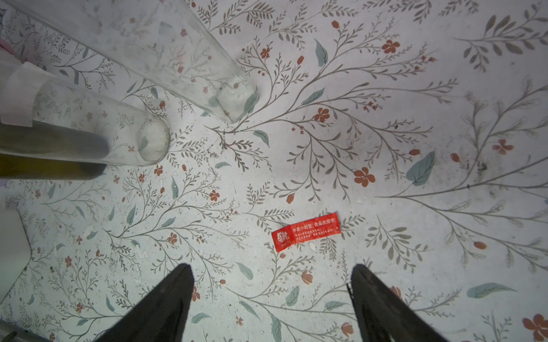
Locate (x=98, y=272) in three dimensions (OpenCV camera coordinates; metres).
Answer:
(-0.291, 0.166, 0.321)

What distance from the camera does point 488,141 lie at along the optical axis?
0.554 feet

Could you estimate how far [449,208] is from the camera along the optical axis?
0.571 feet

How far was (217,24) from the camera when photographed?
27.6cm

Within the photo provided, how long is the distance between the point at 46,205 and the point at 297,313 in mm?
519

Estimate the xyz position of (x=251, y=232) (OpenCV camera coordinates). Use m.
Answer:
(-0.025, 0.074, 0.236)

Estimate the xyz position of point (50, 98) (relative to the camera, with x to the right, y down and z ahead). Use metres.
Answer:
(-0.197, -0.057, 0.171)

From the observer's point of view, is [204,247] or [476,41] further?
[204,247]

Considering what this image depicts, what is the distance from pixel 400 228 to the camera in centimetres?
18.5

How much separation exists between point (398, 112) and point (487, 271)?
0.148 metres

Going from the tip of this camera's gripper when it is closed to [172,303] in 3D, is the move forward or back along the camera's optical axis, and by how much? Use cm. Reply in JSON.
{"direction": "back", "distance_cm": 1.7}

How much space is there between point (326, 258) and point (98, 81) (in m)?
0.479

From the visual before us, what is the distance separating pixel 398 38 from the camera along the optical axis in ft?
0.649

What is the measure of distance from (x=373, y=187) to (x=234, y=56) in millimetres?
234

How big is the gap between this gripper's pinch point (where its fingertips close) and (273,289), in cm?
15.1

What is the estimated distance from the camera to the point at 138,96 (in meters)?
0.320

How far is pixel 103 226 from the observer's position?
325 millimetres

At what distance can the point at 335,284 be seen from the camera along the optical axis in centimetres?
20.1

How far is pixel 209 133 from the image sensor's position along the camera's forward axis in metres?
0.267

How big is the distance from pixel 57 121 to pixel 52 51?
0.424 meters

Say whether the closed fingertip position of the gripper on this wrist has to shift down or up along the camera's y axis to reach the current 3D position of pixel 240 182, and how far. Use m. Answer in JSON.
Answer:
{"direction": "up", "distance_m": 0.032}

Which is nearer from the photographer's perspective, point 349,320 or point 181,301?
point 181,301

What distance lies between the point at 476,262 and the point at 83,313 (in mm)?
546

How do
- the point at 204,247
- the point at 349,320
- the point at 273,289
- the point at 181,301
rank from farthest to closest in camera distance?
the point at 204,247
the point at 273,289
the point at 349,320
the point at 181,301

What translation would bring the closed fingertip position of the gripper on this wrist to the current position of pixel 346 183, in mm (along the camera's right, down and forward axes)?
(80, -34, 109)

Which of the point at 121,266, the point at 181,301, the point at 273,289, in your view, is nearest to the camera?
the point at 181,301

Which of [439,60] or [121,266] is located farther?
[121,266]
